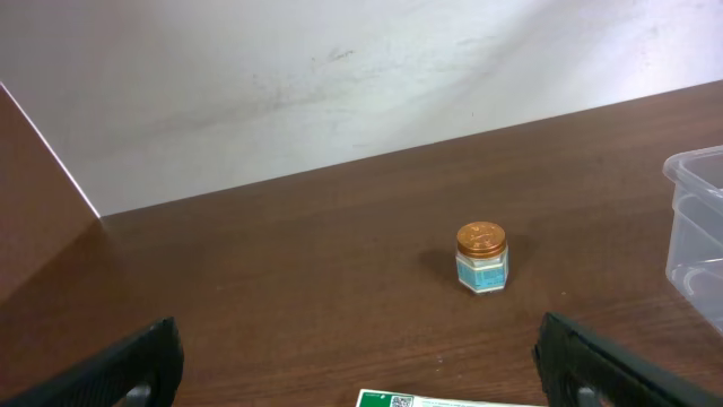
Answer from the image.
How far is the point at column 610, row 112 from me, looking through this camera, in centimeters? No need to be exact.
Around 57 cm
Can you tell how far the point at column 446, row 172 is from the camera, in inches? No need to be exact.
Around 21 in
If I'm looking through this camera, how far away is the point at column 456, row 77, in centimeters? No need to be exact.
Around 57 cm
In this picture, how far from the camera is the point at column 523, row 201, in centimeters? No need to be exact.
Around 42 cm
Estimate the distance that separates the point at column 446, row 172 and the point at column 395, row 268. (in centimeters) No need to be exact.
Around 20 cm
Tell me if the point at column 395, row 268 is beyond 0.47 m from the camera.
No
